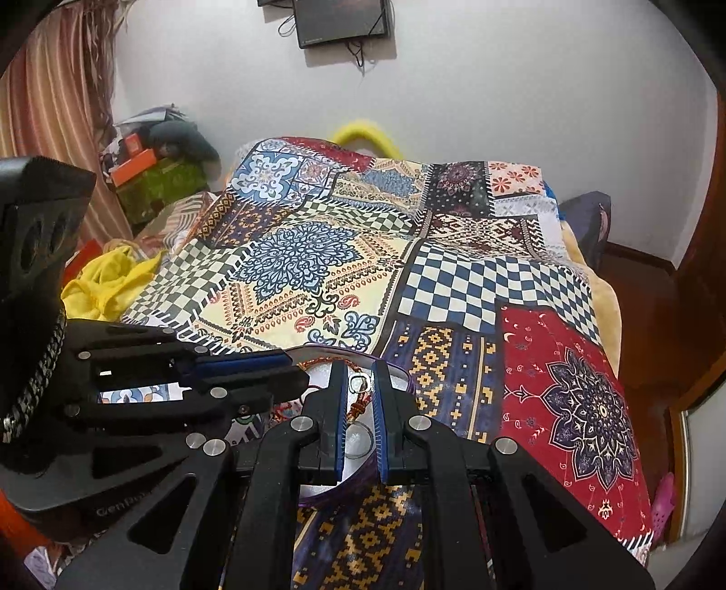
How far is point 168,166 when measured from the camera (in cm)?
119.6

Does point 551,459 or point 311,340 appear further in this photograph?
point 311,340

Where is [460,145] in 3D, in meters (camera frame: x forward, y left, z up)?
(1.057, -0.483, 0.699)

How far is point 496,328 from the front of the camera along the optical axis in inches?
8.16

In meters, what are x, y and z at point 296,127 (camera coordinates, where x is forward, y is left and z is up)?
(1.203, 0.285, 0.870)

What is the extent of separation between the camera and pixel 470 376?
17.2cm

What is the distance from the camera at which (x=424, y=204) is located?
53.2 cm

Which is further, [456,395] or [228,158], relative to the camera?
[228,158]

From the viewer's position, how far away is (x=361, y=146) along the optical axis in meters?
1.179

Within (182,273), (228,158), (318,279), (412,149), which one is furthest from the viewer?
(228,158)

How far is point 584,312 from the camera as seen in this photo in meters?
0.245

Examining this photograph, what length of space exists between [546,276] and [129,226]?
2.055m

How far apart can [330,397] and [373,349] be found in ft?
0.384

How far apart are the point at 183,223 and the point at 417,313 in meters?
0.983

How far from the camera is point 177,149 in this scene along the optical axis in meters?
1.202

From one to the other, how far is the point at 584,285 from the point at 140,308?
615mm

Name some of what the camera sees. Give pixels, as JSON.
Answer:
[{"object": "small silver ring", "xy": [359, 383]}, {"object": "screen", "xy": [339, 20]}]

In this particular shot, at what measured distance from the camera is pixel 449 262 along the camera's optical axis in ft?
0.848
